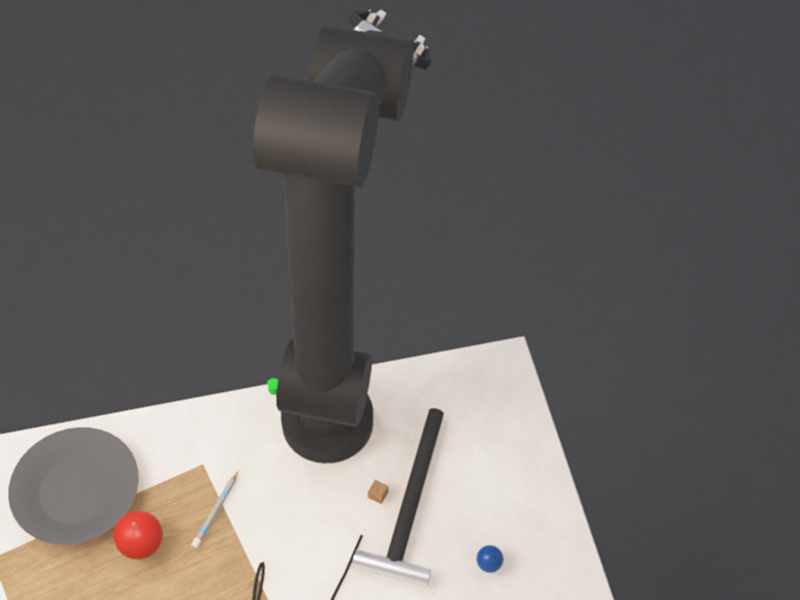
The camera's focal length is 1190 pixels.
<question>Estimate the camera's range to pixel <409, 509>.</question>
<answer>About 1.75 m.</answer>
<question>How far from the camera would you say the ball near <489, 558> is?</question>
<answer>It's roughly 1.69 m from the lens.</answer>
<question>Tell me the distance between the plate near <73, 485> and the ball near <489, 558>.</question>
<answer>They're about 0.63 m apart.</answer>
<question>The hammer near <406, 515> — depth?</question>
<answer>Around 1.74 m.</answer>
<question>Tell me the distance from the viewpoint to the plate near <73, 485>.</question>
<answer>I'd estimate 1.78 m.</answer>
